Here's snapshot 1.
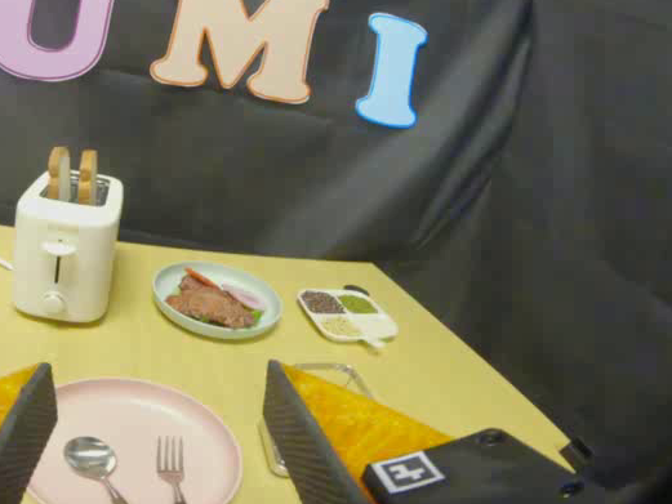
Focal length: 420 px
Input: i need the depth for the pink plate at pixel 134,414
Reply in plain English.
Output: Depth: 35cm.
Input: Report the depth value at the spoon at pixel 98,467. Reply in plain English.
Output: It's about 27cm away.
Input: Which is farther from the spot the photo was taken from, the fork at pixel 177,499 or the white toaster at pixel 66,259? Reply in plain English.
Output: The white toaster, it's more distant.
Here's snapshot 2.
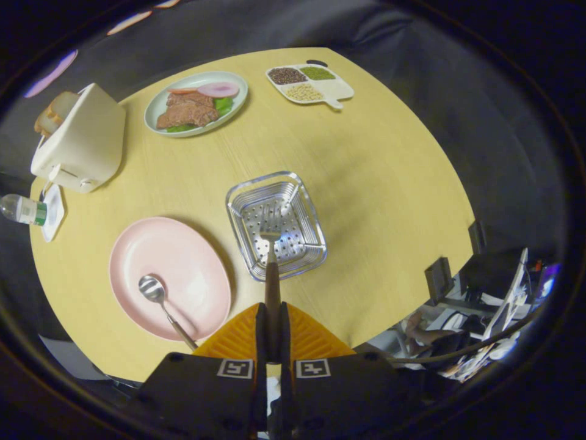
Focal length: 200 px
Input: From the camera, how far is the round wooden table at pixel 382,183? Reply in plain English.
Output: 32cm from the camera.
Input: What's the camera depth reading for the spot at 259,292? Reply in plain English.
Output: Looks like 26cm.
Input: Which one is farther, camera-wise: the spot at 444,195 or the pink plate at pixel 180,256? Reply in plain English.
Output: My answer is the spot at 444,195.
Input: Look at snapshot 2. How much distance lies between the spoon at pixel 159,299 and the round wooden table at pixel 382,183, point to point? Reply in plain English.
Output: About 42cm, straight-line.
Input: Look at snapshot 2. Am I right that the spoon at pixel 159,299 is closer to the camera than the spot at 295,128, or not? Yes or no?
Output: Yes.
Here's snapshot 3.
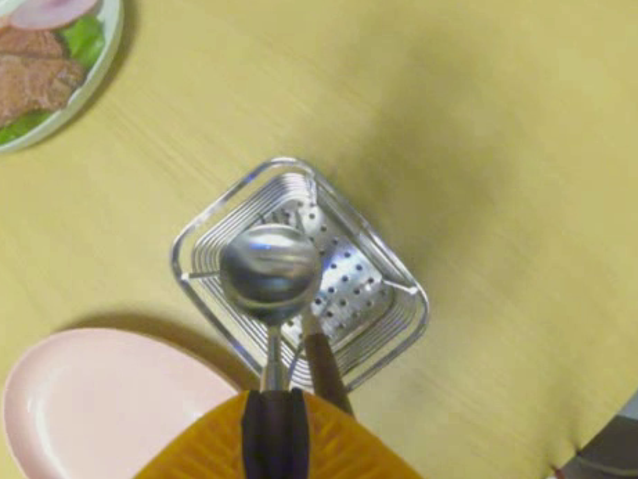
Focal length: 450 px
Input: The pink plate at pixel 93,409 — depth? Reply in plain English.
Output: Its depth is about 27cm.
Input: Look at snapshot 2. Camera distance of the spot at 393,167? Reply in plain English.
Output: That's 33cm.
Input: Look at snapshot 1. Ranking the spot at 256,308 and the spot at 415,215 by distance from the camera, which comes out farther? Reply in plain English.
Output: I'd go with the spot at 415,215.
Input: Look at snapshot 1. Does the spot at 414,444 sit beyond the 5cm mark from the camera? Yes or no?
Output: Yes.
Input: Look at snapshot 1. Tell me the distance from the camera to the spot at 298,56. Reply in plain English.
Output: The depth is 82cm.
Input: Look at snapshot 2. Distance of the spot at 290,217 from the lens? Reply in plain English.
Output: Maybe 28cm.
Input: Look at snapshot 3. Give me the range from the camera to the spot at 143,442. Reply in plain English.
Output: Estimated at 27cm.
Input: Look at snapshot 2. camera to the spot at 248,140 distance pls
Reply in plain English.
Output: About 30cm.
